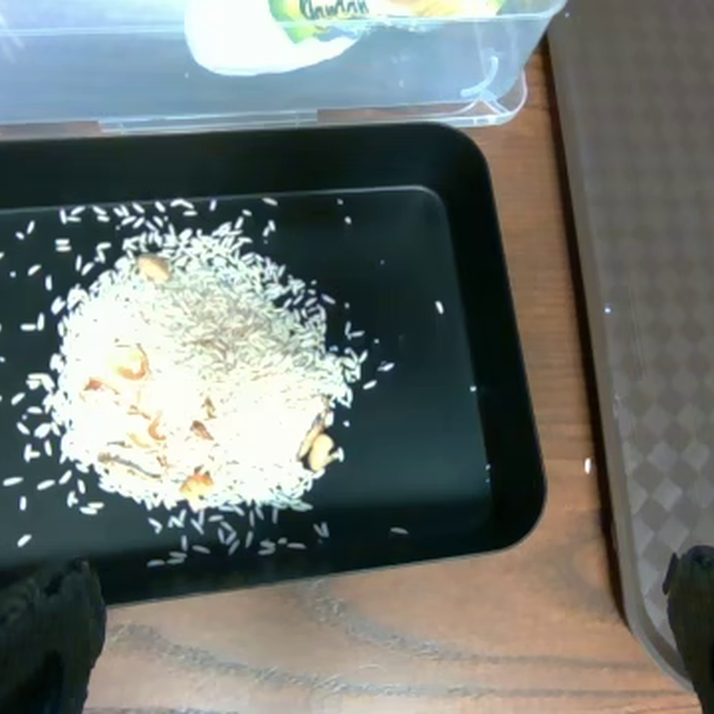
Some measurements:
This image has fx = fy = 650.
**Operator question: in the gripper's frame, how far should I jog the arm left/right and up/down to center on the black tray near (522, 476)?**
6.1 centimeters right, 9.4 centimeters down

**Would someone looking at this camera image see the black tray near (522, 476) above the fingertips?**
yes

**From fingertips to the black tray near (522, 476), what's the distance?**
roughly 19.0 centimeters

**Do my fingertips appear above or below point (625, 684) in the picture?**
above

